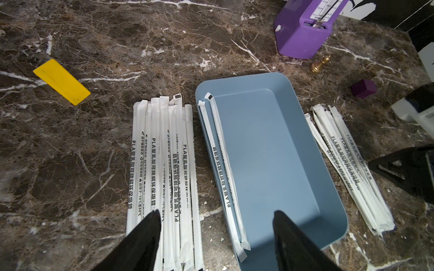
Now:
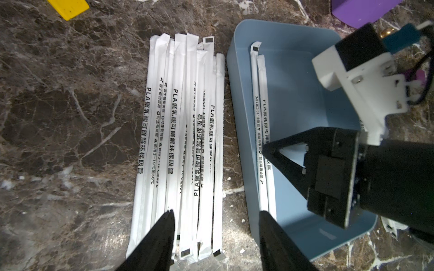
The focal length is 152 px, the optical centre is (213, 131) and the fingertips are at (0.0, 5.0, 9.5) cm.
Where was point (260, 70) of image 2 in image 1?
[214, 111]
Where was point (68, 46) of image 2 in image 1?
[76, 122]
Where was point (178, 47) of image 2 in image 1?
[153, 107]
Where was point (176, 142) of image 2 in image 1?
[156, 179]
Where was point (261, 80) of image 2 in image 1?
[215, 117]
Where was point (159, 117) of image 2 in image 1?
[142, 162]
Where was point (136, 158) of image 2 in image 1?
[127, 197]
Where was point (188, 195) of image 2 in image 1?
[170, 221]
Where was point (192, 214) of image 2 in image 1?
[174, 238]
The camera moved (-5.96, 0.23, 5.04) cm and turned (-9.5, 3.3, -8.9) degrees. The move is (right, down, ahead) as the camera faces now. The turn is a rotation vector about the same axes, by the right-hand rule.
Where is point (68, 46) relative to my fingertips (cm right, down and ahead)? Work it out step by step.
In image 1: (76, 122)
Lens distortion: small, but non-square pixels can throw off triangulation
Estimated depth ≈ 16.1 cm
Right of the camera ≈ -15.3 cm
Down from the camera ≈ -8.5 cm
Offset = (right, down, depth) - fingertips = (-15.3, -8.5, 16.1) - (0.0, 5.0, 9.5) = (-15.3, -13.5, 6.6) cm
If I closed now, would that point be between the fingertips? no
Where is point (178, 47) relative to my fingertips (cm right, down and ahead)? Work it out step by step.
In image 1: (153, 107)
Lens distortion: small
Corrected for the turn = (153, 107) rotated by (9.5, -3.3, 8.9) degrees = (146, 69)
Parallax in x = 146 - 178 = -32 px
Pixels from centre = 146 - 213 = -67 px
Depth = (focal length × move right - pixels from centre × move ahead) / parallax = (152 × (-5.96) - (-67) × 5.04) / (-32) = (-905.92 - (-337.68)) / (-32) = -568.24 / (-32) = 17.8 cm
Right of the camera ≈ -4.1 cm
Down from the camera ≈ -9.2 cm
Offset = (right, down, depth) - fingertips = (-4.1, -9.2, 17.8) - (0.0, 5.0, 9.5) = (-4.1, -14.2, 8.3) cm
If I closed now, would that point be between the fingertips? no
